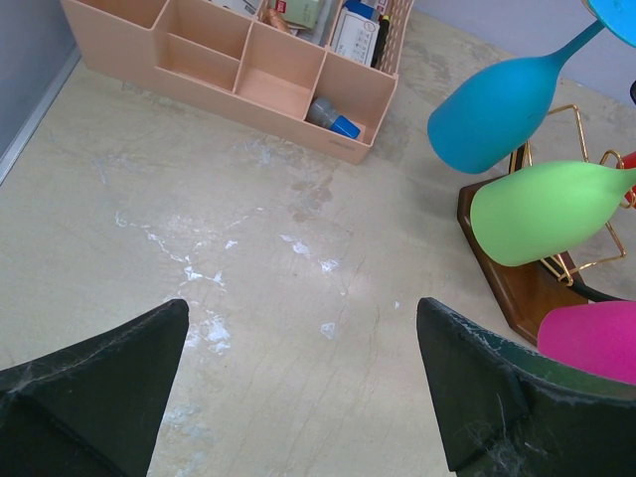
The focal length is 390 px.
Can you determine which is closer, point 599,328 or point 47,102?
point 599,328

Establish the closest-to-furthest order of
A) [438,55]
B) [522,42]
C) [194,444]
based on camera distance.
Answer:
[194,444], [438,55], [522,42]

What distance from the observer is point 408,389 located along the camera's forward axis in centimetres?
40.2

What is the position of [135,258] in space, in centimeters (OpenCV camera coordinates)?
(-18.0, 1.6, 36.9)

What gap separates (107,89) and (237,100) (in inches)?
5.64

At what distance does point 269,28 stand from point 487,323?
15.95 inches

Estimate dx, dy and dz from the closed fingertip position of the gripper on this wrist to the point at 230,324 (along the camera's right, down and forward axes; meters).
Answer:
(-0.082, 0.055, 0.226)

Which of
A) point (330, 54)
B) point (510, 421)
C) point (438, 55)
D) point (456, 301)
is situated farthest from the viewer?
point (438, 55)

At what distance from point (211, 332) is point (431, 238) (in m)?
0.276

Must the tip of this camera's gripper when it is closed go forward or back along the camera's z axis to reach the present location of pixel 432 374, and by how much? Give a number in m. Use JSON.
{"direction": "back", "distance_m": 0.019}

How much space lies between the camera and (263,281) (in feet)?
1.301

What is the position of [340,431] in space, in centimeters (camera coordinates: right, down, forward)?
(1.7, 18.3, 37.0)

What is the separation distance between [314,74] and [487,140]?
20.7cm

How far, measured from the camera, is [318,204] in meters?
0.443

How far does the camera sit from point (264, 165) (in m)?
0.440

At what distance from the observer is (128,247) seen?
37.1cm

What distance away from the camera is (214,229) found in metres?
0.400

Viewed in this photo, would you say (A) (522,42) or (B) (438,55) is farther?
(A) (522,42)

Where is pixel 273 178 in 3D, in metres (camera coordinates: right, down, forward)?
(-0.056, -0.072, 0.438)

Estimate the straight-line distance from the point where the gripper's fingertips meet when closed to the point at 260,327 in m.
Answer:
0.246

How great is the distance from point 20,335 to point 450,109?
1.393ft

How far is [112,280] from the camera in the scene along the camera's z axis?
1.174ft

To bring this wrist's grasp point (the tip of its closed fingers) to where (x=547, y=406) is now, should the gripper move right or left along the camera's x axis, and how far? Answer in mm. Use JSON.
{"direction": "right", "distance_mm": 46}

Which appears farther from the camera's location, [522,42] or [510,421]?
[522,42]

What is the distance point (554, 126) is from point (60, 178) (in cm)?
67.6

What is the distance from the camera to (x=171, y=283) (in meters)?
0.371

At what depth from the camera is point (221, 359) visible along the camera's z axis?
0.362 metres
